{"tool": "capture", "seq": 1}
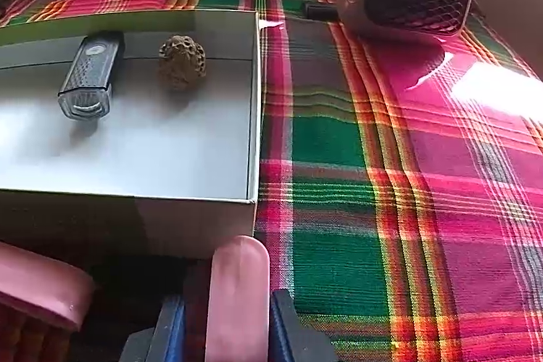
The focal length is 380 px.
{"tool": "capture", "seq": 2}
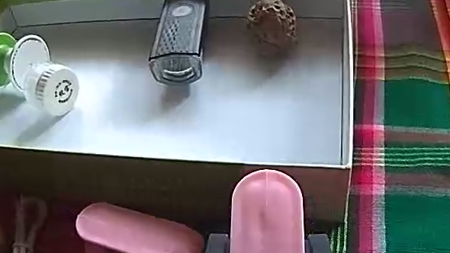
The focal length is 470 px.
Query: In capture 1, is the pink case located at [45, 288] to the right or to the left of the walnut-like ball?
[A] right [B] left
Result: [B] left
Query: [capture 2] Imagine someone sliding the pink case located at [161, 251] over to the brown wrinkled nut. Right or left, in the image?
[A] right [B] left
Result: [A] right
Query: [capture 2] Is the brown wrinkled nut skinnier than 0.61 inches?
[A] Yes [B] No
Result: [B] No
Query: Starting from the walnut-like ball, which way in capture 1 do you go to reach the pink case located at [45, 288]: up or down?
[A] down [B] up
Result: [A] down
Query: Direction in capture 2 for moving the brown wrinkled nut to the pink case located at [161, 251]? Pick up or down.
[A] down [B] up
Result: [A] down
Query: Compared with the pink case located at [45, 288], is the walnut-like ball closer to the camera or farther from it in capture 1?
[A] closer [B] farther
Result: [B] farther
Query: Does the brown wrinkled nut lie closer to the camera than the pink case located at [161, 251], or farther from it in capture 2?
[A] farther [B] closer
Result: [A] farther
